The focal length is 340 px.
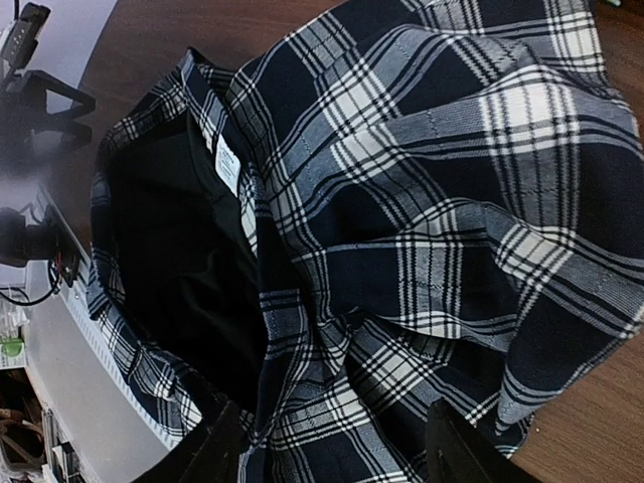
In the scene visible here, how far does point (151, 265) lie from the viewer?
245mm

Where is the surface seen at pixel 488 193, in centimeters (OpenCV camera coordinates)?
(7.8, -2.2, 15.1)

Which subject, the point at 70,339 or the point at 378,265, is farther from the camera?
the point at 70,339

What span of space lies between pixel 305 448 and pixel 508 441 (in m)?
0.15

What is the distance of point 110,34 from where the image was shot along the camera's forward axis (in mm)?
453

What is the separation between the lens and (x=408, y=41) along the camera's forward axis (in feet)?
0.51

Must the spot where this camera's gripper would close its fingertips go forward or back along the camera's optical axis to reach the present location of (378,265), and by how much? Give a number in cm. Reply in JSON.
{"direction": "forward", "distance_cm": 10.3}

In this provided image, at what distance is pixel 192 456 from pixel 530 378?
0.476 ft

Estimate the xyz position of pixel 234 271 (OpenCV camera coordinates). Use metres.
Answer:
(-0.067, 0.023, 0.241)

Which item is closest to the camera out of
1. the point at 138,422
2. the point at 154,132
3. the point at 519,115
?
the point at 519,115

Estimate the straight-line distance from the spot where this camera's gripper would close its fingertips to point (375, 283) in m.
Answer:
0.11

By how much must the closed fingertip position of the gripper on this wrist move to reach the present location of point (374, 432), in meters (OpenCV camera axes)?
(0.032, 0.080, 0.119)

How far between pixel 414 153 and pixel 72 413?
0.76 metres

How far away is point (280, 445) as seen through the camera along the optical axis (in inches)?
9.33

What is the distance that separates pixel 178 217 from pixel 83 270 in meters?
0.32

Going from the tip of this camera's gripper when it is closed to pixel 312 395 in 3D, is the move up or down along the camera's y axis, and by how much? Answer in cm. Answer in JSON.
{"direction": "down", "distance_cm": 5.5}

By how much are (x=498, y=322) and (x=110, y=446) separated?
61.0 centimetres

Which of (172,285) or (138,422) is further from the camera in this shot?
(138,422)

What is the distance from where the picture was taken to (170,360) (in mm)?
190

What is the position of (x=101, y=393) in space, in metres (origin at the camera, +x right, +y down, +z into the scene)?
(-0.360, 0.246, 0.422)

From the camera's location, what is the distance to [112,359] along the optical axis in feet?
1.31

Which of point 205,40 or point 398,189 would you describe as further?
point 205,40

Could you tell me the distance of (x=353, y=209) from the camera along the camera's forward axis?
201mm

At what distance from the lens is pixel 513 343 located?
14.2cm

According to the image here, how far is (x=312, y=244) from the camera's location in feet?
0.69

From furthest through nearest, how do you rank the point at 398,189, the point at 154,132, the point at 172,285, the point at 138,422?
1. the point at 138,422
2. the point at 154,132
3. the point at 172,285
4. the point at 398,189

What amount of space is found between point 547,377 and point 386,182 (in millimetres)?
132
